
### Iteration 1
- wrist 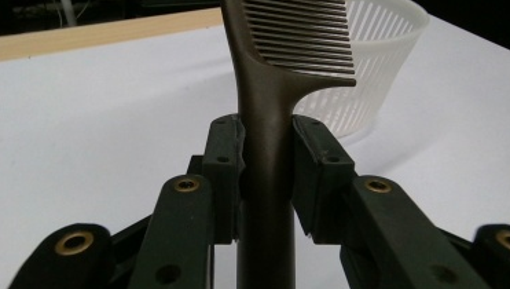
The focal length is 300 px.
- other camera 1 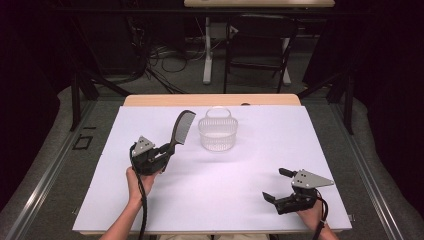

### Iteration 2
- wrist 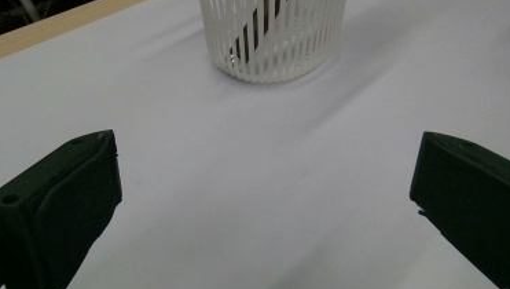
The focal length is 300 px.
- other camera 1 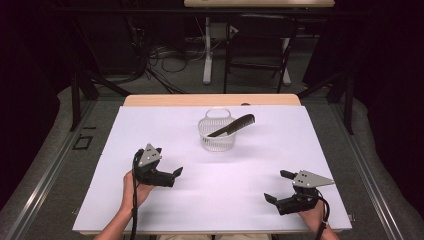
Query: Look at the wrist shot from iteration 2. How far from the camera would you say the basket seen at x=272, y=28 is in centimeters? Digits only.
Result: 20.9
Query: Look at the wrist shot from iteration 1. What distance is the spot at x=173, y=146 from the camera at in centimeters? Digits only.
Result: 22.8
